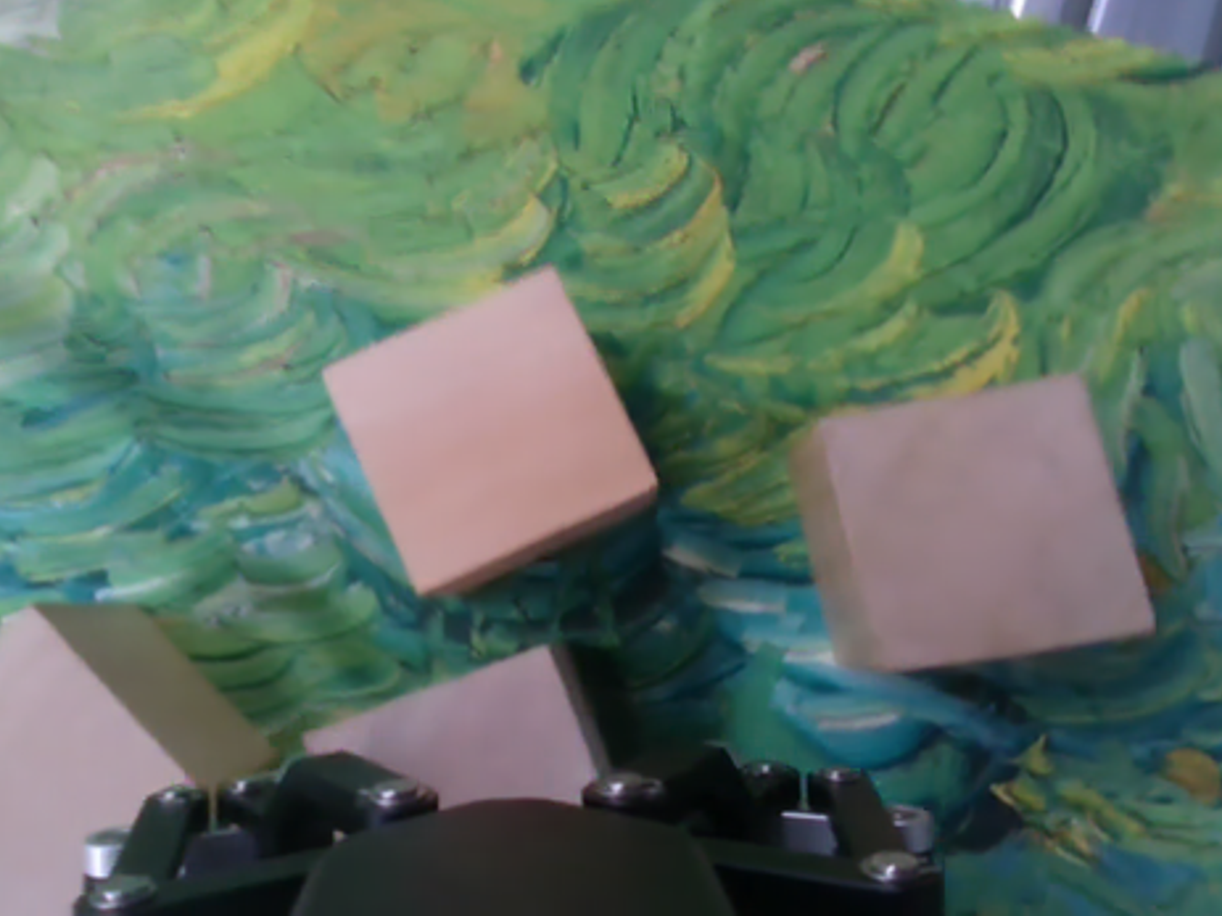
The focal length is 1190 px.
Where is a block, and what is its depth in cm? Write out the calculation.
Position in the image: (479, 405)
Opposite edges: (437, 316), (544, 552)
Size in the image = √((544 - 437)² + (552 - 316)²) = 259 px
True size ≈ 6.0 cm
Depth = focal length · true size / size in the image = 1190 · 6.0 / 259 = 27.6 cm
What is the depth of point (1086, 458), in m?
0.26
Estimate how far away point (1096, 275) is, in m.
0.32
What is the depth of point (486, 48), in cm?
34.8
